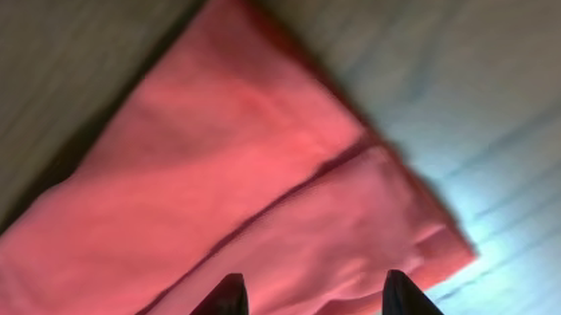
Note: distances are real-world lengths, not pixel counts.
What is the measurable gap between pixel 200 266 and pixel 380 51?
0.360 feet

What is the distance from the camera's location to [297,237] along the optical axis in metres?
0.17

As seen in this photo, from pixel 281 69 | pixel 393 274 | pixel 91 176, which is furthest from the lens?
pixel 91 176

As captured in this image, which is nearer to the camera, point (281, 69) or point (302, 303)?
point (281, 69)

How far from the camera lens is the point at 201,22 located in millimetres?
148

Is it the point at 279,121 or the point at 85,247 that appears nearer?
the point at 279,121

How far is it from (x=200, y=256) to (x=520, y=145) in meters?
0.14

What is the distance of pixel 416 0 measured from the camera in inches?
5.93

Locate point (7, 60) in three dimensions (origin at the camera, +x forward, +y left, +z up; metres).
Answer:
(0.172, 0.103, 0.037)

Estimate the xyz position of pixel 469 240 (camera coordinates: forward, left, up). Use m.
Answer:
(0.185, -0.083, -0.036)

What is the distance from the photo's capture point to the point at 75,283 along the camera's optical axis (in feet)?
0.60

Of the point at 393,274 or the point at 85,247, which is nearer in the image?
the point at 393,274

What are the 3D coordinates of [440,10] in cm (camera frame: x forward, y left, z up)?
(15.1, -5.8, 5.3)

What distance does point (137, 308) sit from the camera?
18.8 centimetres

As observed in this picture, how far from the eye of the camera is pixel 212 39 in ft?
0.48

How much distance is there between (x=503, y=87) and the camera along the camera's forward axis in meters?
0.16

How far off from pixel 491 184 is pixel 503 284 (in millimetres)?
52

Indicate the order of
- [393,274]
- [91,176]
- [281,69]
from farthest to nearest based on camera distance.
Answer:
[91,176]
[281,69]
[393,274]

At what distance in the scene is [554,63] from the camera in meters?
0.15

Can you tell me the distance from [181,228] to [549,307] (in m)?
0.17

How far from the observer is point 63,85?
17.3 cm

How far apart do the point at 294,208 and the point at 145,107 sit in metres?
0.07
